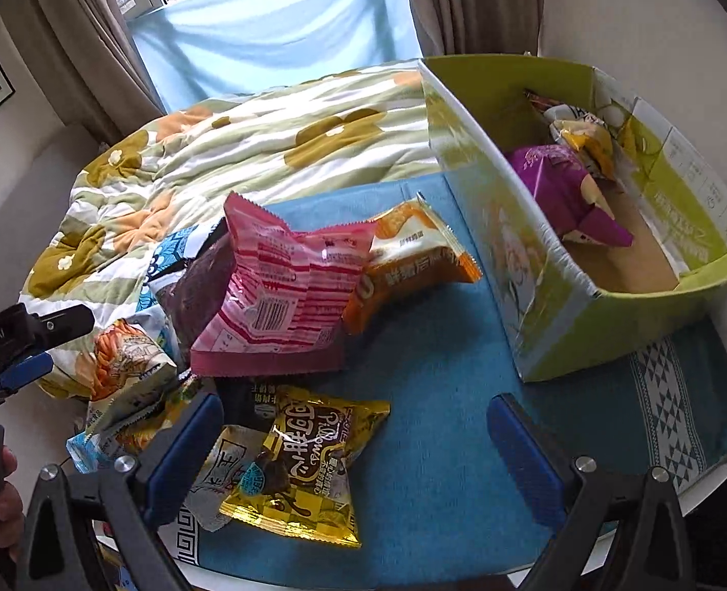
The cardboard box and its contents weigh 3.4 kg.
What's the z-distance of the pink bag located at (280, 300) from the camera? 6.8 inches
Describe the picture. A gripper is held over a blue cloth with colorful snack packages next to an open green box, with a flower-patterned bedsheet behind.
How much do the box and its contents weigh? 3.4 kg
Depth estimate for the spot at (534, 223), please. 5.2 inches
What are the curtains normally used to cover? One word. Windows
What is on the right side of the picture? It is an open cardboard box with a few snack bags inside.
